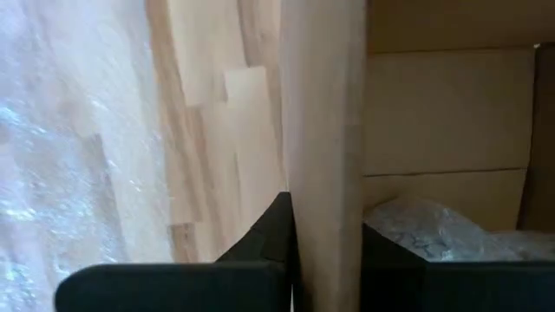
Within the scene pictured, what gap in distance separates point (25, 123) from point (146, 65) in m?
0.128

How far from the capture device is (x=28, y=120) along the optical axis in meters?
0.268

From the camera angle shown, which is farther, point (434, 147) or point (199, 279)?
point (434, 147)

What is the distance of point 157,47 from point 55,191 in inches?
6.89

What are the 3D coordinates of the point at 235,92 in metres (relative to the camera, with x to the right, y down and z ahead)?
(-0.043, -0.066, 0.287)

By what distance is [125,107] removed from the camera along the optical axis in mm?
277

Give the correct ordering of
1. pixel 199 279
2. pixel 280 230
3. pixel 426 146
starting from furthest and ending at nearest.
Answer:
pixel 426 146 → pixel 280 230 → pixel 199 279

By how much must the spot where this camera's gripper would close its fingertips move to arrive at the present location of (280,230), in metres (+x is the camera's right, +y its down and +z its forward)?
(-0.010, 0.000, -0.038)

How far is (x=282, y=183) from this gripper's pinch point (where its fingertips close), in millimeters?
191

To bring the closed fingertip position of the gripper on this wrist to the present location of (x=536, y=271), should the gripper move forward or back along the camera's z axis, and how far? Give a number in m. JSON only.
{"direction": "back", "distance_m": 0.074}

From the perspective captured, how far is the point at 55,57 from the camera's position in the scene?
26.6cm

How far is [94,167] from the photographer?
27.9cm

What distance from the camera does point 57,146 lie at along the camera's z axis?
27.3 cm

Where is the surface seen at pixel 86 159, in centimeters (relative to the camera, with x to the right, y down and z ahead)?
(-19.0, 0.2, 27.7)

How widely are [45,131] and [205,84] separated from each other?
16.0cm

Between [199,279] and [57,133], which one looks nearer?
[199,279]

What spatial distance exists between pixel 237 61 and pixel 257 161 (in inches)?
4.10

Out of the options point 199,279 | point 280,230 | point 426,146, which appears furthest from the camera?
point 426,146

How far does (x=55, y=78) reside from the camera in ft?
0.879

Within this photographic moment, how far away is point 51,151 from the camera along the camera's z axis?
0.894ft

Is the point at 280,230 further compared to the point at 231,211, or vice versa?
the point at 231,211

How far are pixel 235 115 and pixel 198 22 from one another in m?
0.098

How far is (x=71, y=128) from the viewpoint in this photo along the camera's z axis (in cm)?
27.3

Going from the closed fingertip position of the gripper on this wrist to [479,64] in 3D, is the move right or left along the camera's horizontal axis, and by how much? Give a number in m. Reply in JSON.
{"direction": "right", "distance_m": 0.154}

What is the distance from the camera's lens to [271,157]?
11.68 inches

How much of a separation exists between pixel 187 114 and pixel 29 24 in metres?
0.165

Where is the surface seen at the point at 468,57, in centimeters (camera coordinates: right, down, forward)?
(15.5, -8.1, 22.6)
